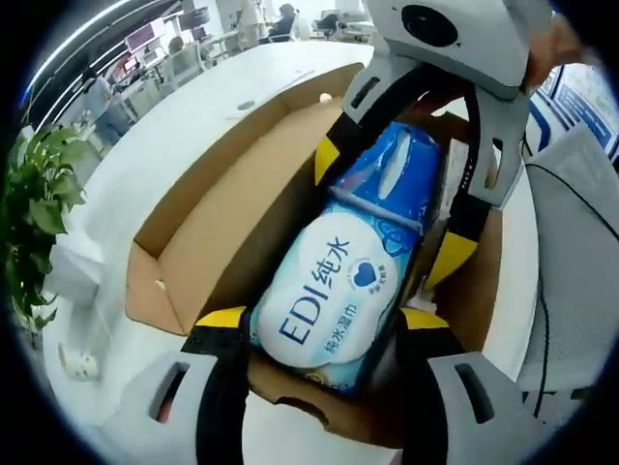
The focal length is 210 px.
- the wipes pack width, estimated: 0.076 m
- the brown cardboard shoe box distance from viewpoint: 0.145 m
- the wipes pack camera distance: 0.117 m
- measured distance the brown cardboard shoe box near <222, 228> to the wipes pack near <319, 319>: 0.096 m
